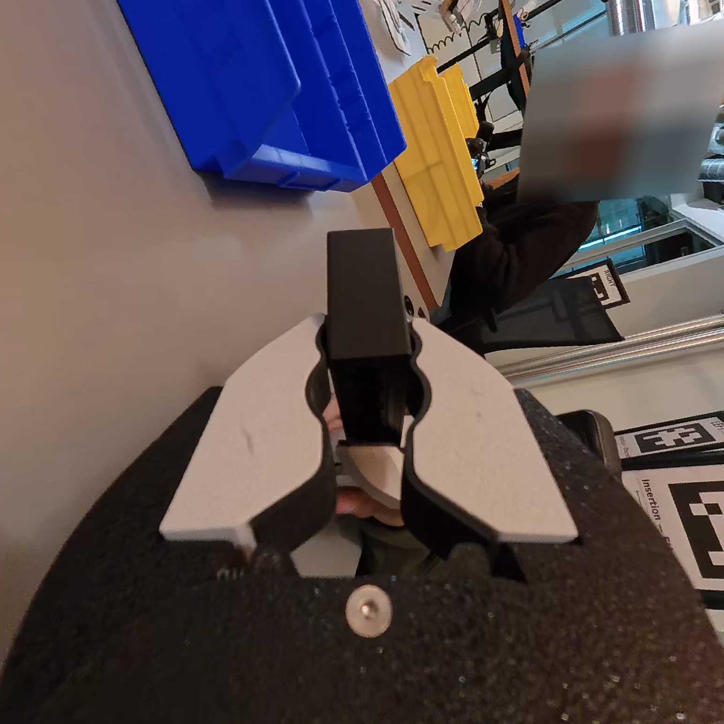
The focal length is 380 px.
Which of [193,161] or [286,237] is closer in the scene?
[193,161]

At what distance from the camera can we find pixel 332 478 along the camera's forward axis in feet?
0.252

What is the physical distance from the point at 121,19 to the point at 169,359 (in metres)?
0.223

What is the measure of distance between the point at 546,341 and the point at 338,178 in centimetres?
99.6

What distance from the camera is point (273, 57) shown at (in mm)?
203

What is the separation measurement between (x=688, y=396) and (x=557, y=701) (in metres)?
3.946

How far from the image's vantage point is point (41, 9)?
0.197 metres

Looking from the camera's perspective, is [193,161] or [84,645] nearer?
[84,645]

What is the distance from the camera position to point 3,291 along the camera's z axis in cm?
15.8

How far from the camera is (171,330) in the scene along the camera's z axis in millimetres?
220

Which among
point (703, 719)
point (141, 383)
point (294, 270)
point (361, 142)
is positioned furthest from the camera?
point (361, 142)

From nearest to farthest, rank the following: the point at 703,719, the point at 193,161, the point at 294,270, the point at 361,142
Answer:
the point at 703,719 < the point at 193,161 < the point at 294,270 < the point at 361,142

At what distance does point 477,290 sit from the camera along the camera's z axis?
100.2cm

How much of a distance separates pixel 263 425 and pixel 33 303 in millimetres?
151

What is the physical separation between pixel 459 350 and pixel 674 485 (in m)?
0.783

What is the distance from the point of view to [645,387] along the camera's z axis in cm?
324.0

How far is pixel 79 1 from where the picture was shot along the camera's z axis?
217mm

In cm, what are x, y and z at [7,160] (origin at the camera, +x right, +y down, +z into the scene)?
(-15.7, -9.0, 17.0)

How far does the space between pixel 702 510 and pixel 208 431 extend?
32.25 inches

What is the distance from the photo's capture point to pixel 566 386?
366.5 cm

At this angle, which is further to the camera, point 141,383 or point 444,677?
point 141,383

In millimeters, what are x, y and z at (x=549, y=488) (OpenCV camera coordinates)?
(35, 23, 69)

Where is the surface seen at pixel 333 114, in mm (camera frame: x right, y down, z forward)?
(-28, -259, 386)
